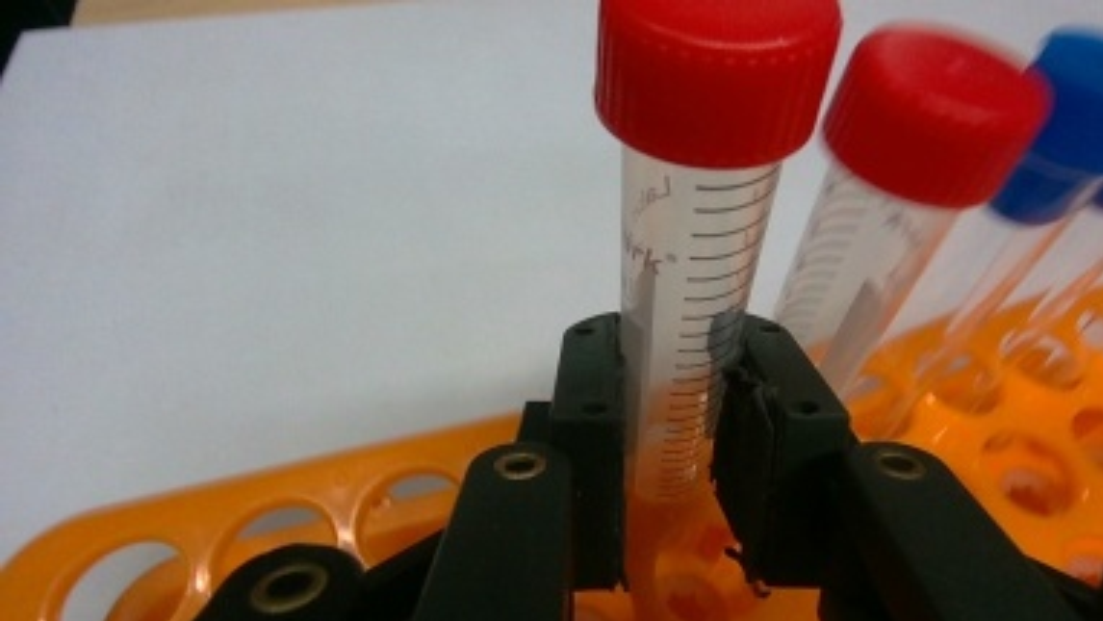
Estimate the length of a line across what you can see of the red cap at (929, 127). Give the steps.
Actual span: about 1.7 cm
Edges: (899, 194), (969, 41)
Span in the image = sqrt((969 - 899)^2 + (194 - 41)^2) = 168 px
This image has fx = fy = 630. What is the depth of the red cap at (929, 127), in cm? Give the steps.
Depth = focal length * actual span / span in the image = 630 * 1.7 / 168 = 6.4 cm
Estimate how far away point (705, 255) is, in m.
0.068
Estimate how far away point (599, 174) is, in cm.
23.9
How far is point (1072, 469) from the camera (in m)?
0.121
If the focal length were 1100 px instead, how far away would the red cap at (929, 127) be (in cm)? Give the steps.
Depth = focal length * actual span / span in the image = 1100 * 1.7 / 168 = 11.1 cm
